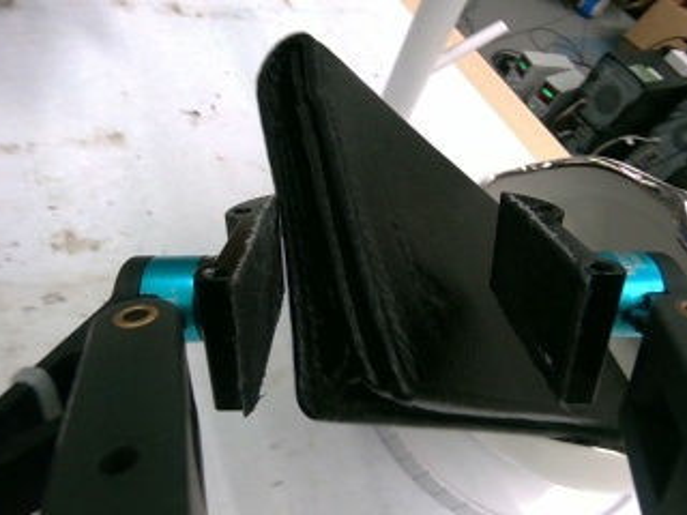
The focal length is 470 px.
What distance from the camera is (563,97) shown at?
1.489m

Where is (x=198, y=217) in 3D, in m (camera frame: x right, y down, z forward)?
(-0.078, -0.021, 0.254)

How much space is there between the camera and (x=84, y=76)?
0.957 feet

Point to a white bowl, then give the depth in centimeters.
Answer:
[649, 198], 19.8 centimeters

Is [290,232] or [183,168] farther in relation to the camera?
[183,168]

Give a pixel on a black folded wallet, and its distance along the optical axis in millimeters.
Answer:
[381,247], 107 millimeters

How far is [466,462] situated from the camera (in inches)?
8.01

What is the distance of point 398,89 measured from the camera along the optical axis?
250 millimetres

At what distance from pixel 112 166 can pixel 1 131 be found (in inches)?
2.35

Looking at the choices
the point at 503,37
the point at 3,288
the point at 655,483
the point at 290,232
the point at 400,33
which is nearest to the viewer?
the point at 655,483

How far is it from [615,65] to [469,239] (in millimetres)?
1478

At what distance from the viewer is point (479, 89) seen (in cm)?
42.6

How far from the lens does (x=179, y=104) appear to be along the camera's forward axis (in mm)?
300

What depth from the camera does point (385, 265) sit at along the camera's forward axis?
104 mm

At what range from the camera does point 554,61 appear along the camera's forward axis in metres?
1.684

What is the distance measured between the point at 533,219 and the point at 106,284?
7.68 inches

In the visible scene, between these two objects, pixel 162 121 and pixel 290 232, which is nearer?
pixel 290 232

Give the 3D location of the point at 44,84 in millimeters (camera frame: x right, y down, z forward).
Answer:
(-178, -103, 279)

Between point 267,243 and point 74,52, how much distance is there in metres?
0.286
